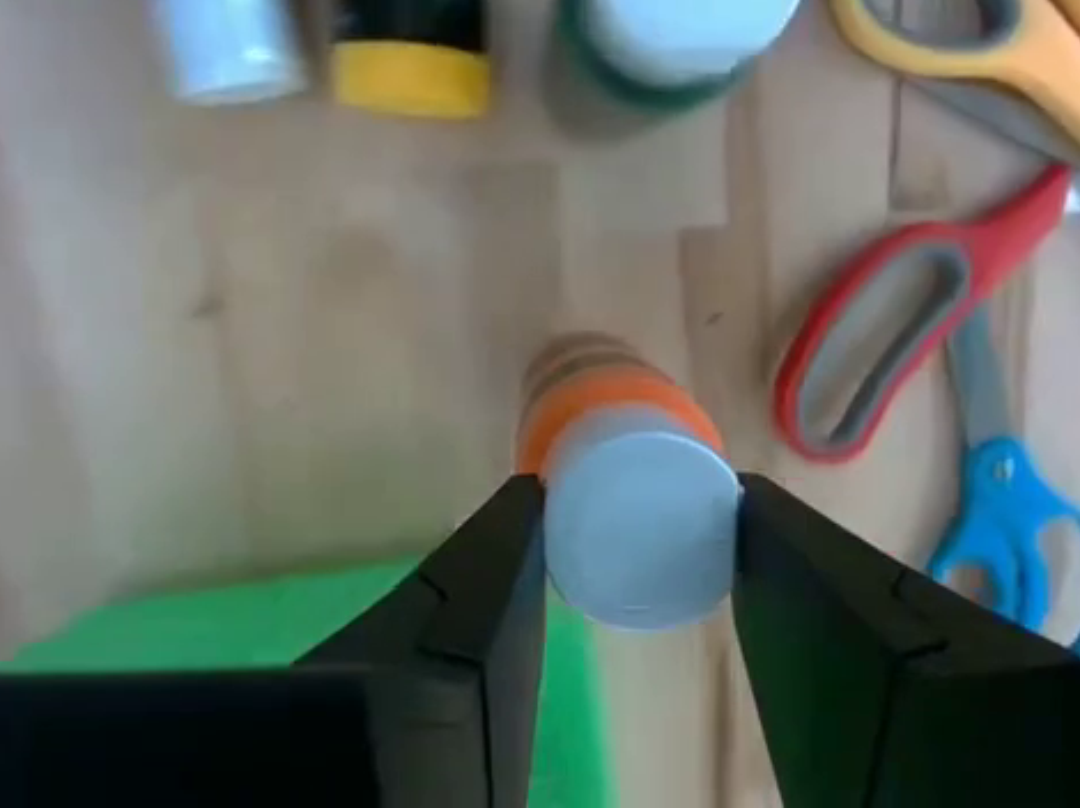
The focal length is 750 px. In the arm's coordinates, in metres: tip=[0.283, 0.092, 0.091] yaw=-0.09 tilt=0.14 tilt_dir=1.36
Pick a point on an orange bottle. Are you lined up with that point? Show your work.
Orange bottle: at (626, 496)
Spot straight below the gripper: (649, 520)
Error right in the picture ≈ -0.005 m
Error up in the picture ≈ 0.008 m
Picture right, in the arm's axes = (cos(yaw), sin(yaw)) = (cos(-0.09), sin(-0.09)) = (0.996, -0.090)
Picture up, in the arm's axes = (-sin(yaw), cos(yaw)) = (0.090, 0.996)
Move = error right · picture right + error up · picture up = -0.005 · (0.996, -0.090) + 0.008 · (0.090, 0.996) = (-0.004, 0.008) m
Goal = tip + move = (0.283, 0.092) + (-0.004, 0.008) = (0.279, 0.100) m
Distance to move = √((-0.004)² + 0.008²) = 0.009 m
Lined up (within 0.02 m)? 0.009 < 0.02, so yes
